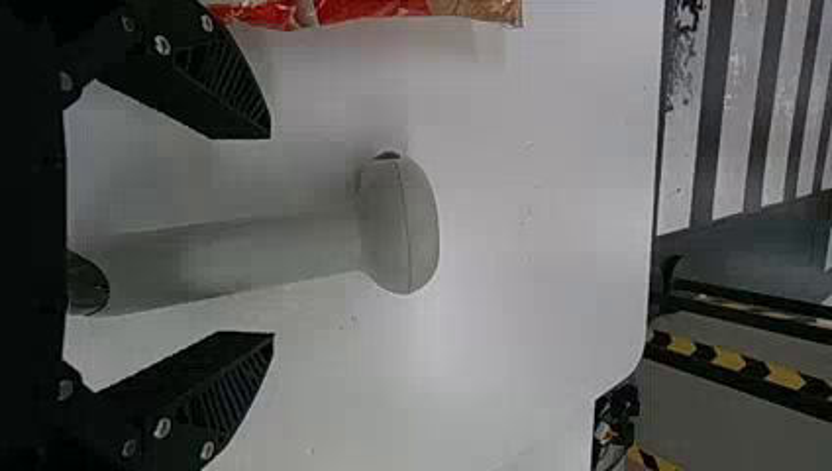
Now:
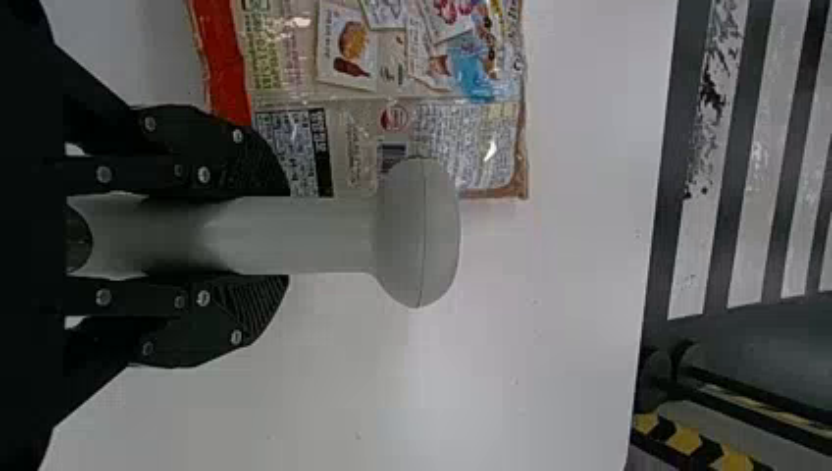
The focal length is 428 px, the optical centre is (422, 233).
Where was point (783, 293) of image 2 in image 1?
[763, 201]
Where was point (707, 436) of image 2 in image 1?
[701, 341]
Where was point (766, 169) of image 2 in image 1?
[744, 75]
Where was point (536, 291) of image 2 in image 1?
[541, 146]
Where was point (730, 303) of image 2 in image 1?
[715, 215]
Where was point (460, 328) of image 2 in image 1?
[459, 185]
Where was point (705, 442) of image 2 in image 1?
[699, 347]
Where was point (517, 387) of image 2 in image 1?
[529, 259]
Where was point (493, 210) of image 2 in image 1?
[484, 40]
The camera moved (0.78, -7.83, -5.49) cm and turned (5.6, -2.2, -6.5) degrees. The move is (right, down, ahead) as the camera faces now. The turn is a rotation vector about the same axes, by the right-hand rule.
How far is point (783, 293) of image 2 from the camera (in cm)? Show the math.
Same point in image 1: (763, 201)
Lens distortion: small
Without the rotation = (763, 201) rotated by (-5.6, 2.2, 6.5) degrees = (790, 284)
Parallax in y = 284 - 293 = -9 px, too small to triangulate
Depth ≈ 312.5 cm
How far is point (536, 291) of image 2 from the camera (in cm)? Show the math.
Same point in image 1: (541, 146)
Lens distortion: small
Without the rotation = (541, 146) rotated by (-5.6, 2.2, 6.5) degrees = (564, 203)
Parallax in y = 203 - 291 = -88 px
Pixels from centre = 203 - 233 = -30 px
Depth = (focal length · move down - pixels from centre · move ahead) / parallax = (428 · (-7.83) - (-30) · (-5.49)) / (-88) = (-3351.24 - 164.7) / (-88) = -3515.94 / (-88) = 40.0 cm
